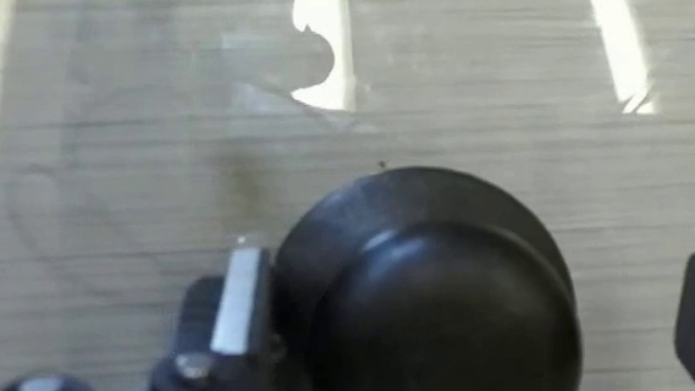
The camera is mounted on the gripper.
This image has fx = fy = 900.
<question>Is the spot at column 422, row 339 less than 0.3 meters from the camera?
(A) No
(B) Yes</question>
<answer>B</answer>
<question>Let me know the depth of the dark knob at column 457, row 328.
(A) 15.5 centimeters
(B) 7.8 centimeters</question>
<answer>A</answer>
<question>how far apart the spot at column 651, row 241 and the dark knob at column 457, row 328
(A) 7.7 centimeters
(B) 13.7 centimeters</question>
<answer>A</answer>
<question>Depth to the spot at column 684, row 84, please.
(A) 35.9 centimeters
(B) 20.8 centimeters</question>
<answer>B</answer>
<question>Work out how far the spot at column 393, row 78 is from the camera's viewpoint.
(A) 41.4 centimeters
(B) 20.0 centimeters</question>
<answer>B</answer>
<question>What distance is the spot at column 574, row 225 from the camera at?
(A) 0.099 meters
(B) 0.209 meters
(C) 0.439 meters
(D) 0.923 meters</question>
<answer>B</answer>
